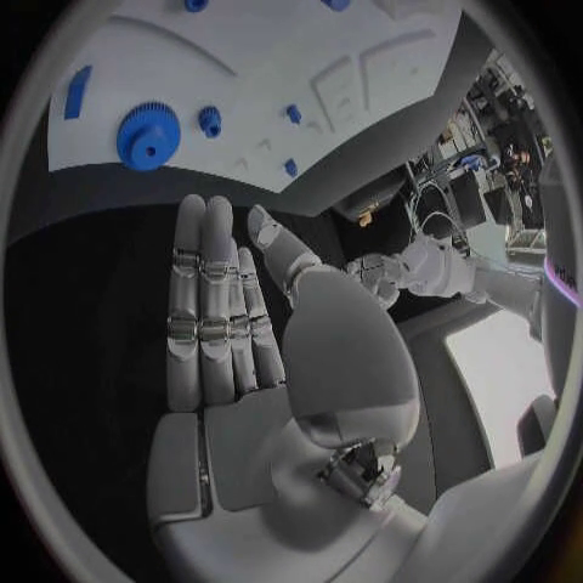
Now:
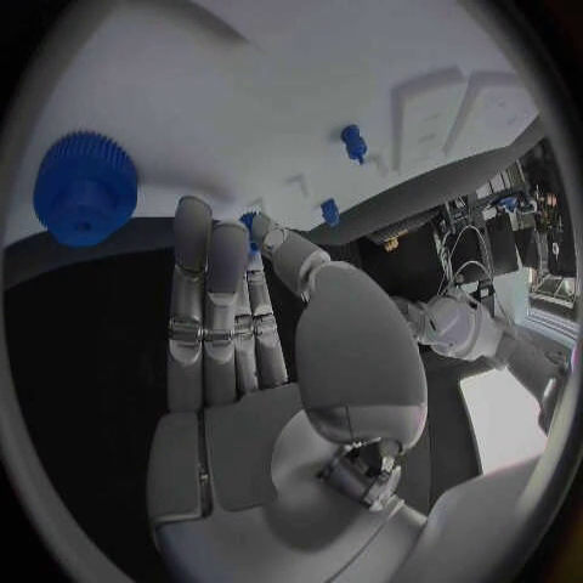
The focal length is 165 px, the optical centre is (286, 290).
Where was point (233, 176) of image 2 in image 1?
[228, 141]
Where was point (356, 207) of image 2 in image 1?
[314, 166]
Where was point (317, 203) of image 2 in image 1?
[281, 163]
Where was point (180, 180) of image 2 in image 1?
[200, 141]
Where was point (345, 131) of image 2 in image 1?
[289, 109]
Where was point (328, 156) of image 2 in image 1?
[282, 126]
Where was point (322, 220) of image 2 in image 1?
[288, 178]
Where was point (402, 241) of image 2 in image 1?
[376, 215]
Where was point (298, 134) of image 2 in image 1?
[262, 114]
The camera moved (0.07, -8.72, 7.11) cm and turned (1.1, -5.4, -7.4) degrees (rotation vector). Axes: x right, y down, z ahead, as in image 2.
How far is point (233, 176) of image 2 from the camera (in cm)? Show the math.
Match in image 1: (228, 141)
Lens distortion: too large to triangulate
Depth ~ 10.1 cm
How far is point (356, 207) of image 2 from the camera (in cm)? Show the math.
Match in image 1: (314, 166)
Lens distortion: too large to triangulate
Depth ~ 25.7 cm
